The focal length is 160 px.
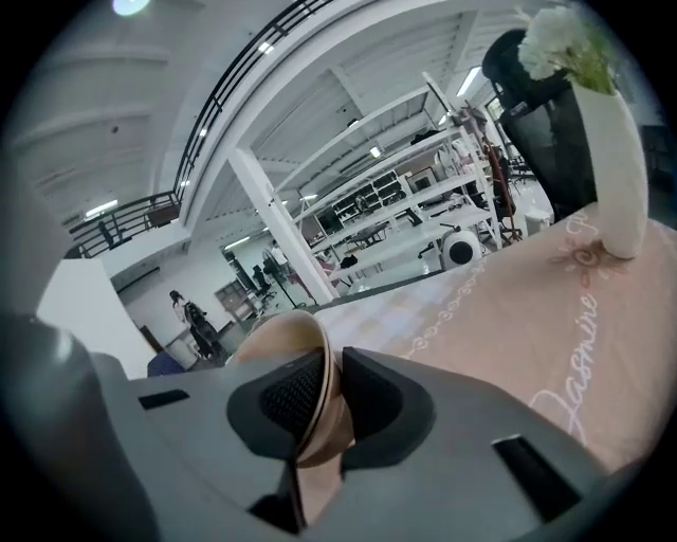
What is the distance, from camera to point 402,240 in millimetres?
1684

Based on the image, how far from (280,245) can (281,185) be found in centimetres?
68.8

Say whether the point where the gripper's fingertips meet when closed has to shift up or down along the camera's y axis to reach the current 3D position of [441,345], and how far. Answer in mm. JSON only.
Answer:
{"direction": "down", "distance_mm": 29}

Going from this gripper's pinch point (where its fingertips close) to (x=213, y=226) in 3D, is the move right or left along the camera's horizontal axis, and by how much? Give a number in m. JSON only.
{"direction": "left", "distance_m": 3.264}

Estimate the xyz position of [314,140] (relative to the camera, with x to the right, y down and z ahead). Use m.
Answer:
(-0.437, -2.553, 2.620)

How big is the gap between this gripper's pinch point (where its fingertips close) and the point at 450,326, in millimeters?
150

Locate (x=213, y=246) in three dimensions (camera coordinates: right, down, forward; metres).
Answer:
(-3.706, -0.721, 4.066)

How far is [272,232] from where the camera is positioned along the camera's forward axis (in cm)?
182.5

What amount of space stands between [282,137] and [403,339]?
10.172 ft

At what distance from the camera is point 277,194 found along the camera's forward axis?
172.5 centimetres

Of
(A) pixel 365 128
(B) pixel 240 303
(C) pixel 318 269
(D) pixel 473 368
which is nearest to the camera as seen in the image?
(D) pixel 473 368

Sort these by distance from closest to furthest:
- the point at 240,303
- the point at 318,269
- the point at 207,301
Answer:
the point at 318,269 < the point at 207,301 < the point at 240,303

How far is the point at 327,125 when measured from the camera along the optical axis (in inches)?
90.78

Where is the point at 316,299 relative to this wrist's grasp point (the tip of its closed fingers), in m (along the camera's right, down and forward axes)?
(-0.264, 0.335, 2.007)

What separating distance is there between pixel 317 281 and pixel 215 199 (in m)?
2.34

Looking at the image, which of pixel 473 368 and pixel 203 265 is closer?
pixel 473 368

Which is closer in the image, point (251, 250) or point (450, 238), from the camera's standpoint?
point (450, 238)

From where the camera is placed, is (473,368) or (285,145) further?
(285,145)

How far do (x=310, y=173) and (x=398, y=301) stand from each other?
195.9 centimetres

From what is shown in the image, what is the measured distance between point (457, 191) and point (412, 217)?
0.69 m

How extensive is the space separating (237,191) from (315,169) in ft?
7.32

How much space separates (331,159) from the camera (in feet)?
5.39

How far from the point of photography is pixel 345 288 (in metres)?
2.86

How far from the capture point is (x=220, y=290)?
3937 mm

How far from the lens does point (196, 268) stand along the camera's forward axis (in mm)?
3605

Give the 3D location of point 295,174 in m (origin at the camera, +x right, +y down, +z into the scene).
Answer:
(-0.427, -0.993, 1.481)

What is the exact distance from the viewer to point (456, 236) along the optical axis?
1.02 metres
